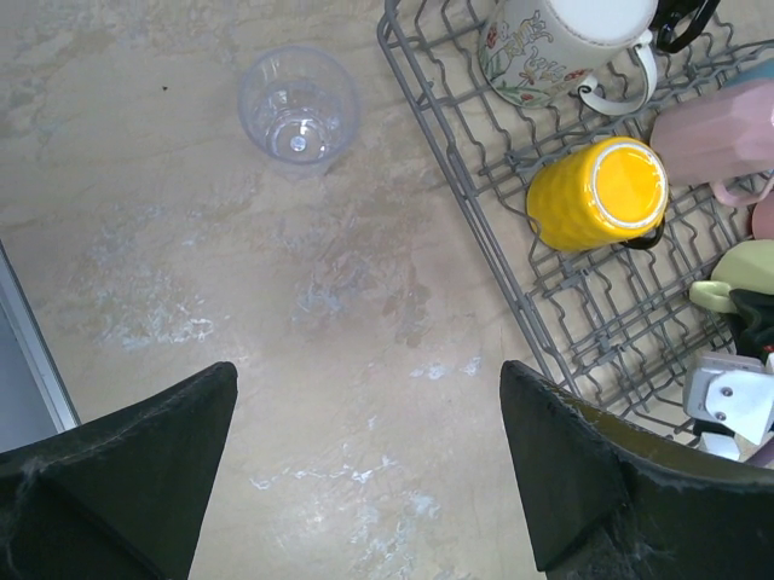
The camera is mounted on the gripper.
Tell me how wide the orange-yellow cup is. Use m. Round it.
approximately 0.11 metres
